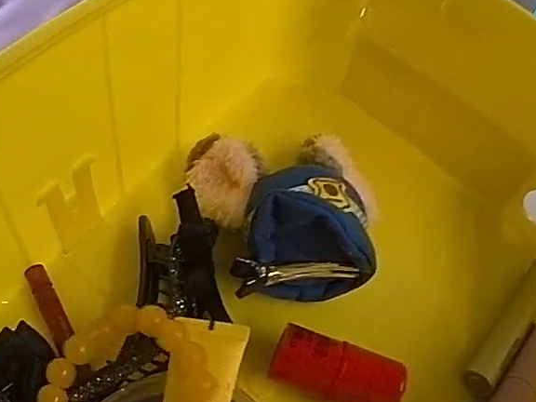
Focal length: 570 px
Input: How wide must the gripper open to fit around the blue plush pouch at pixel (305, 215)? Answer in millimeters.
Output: Maybe 48 mm.
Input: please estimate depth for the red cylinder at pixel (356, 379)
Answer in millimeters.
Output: I'd estimate 217 mm.
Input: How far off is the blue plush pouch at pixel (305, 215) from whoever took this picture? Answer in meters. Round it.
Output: I'd say 0.21 m.
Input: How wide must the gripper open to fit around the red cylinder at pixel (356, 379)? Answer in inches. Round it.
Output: It measures about 1 in.
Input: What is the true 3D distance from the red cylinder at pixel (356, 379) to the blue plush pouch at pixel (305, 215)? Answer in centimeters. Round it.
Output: ~7 cm
